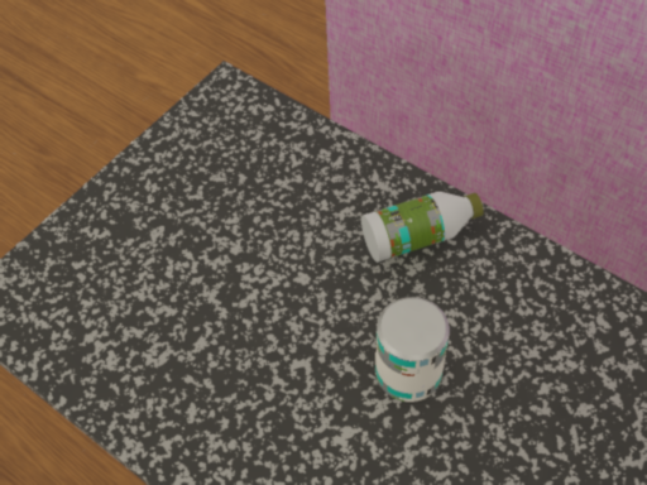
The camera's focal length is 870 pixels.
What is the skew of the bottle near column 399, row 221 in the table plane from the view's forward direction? 73 deg
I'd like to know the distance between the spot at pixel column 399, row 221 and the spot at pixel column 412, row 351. 20cm
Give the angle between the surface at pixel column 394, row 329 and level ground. 0 deg
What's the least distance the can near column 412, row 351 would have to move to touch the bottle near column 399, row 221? 10cm
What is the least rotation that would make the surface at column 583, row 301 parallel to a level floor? 0 deg
